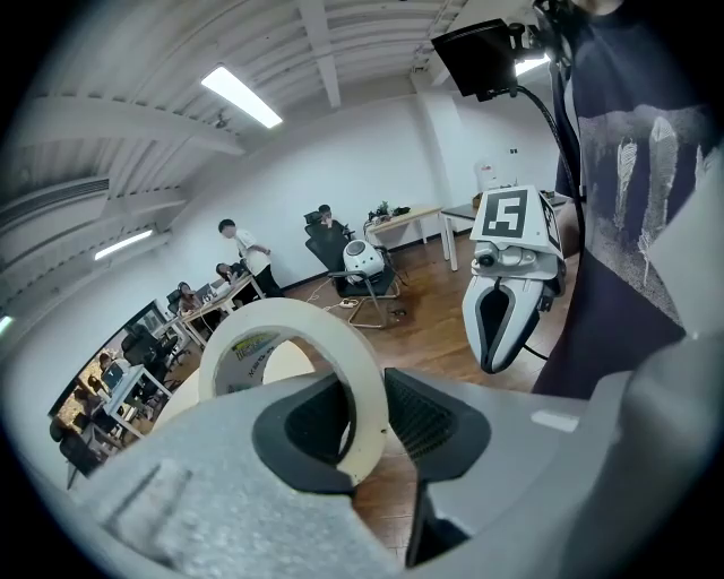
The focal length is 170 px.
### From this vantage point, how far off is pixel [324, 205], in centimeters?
Around 242.9 cm.

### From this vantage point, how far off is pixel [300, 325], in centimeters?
Around 8.2 cm.

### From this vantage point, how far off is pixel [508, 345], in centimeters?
Around 13.7 cm.

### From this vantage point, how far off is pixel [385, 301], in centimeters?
Around 193.9 cm.

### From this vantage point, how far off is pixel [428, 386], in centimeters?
Around 7.5 cm.

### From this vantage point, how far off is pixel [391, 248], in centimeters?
Around 312.5 cm.

